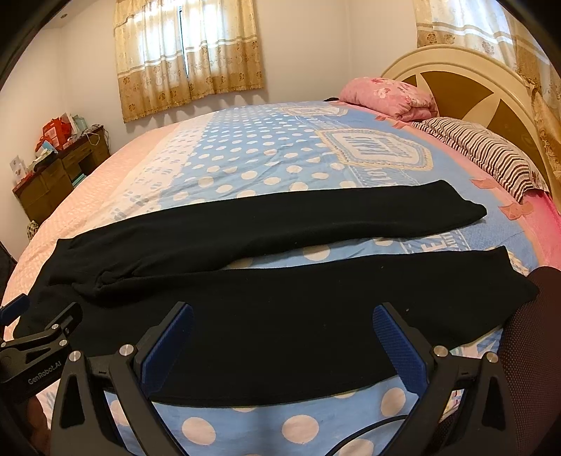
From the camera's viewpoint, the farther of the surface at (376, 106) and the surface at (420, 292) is the surface at (376, 106).
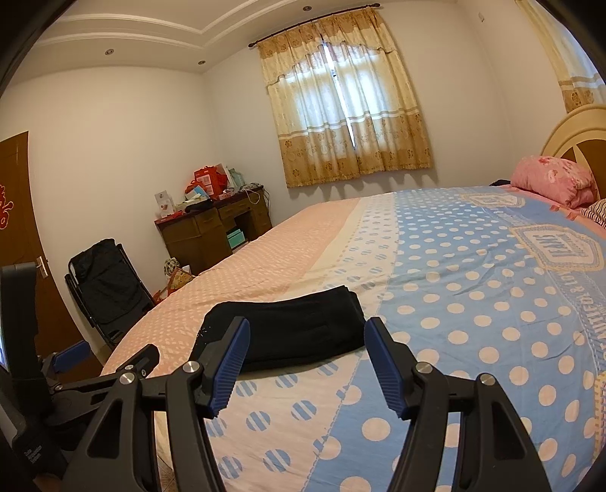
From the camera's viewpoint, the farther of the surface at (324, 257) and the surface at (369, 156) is the surface at (369, 156).
